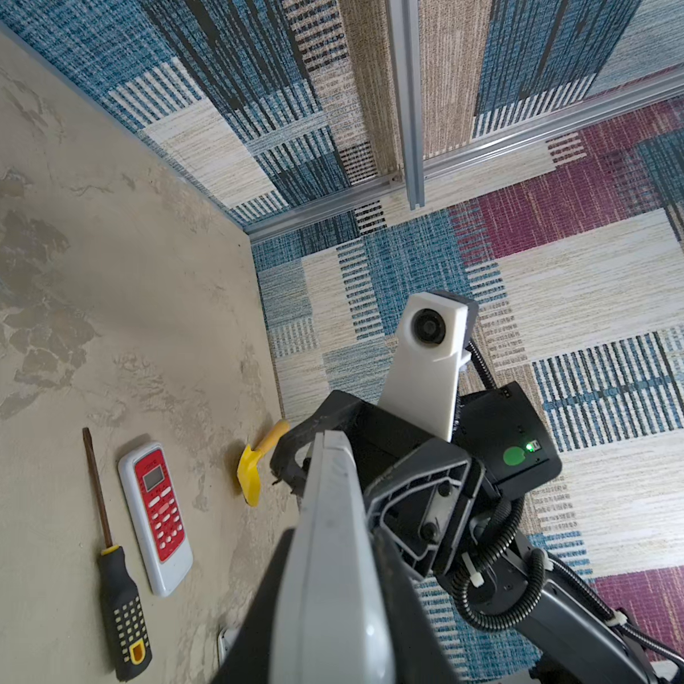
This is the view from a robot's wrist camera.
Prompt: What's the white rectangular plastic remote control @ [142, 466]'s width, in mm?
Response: 47

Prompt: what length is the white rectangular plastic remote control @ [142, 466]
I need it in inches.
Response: 5.4

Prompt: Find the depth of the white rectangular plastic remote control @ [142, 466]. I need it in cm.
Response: 37.6

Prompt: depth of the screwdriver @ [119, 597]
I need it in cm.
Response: 31.5

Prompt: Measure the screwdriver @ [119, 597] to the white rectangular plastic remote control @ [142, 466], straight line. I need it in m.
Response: 0.102

